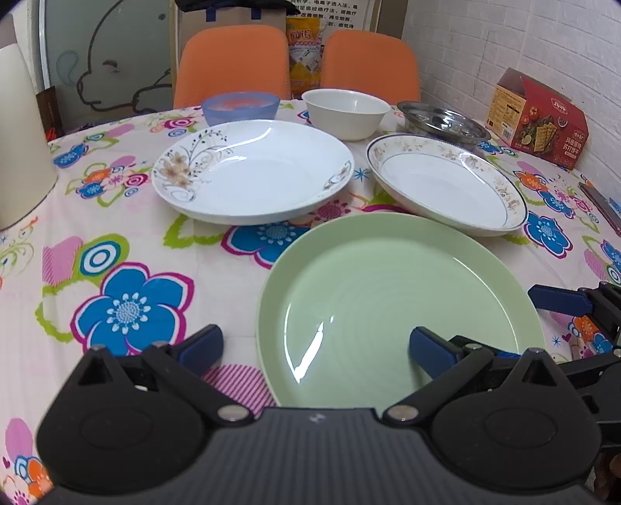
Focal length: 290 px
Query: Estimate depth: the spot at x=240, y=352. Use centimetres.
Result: about 14.9 centimetres
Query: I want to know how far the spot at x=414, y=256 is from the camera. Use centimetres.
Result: about 21.5 centimetres
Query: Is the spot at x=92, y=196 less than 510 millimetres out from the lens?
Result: yes
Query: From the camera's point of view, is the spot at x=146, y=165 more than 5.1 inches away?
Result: yes
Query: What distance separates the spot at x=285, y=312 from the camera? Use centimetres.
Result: about 16.7 centimetres
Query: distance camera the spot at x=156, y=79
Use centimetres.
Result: about 105.8 centimetres
